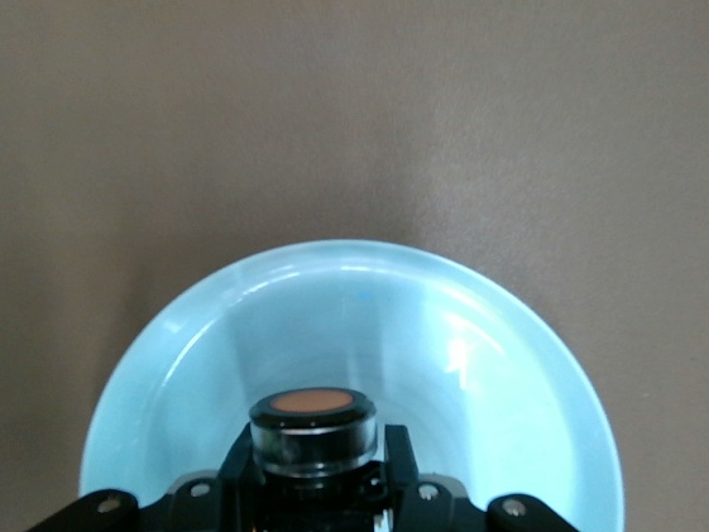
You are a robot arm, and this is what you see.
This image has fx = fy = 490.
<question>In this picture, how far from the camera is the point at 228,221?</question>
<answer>18.1cm</answer>
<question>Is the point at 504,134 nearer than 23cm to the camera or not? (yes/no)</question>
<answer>yes</answer>
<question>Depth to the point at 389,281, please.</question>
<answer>17.0cm</answer>
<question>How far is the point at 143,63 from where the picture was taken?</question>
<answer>18.1cm</answer>
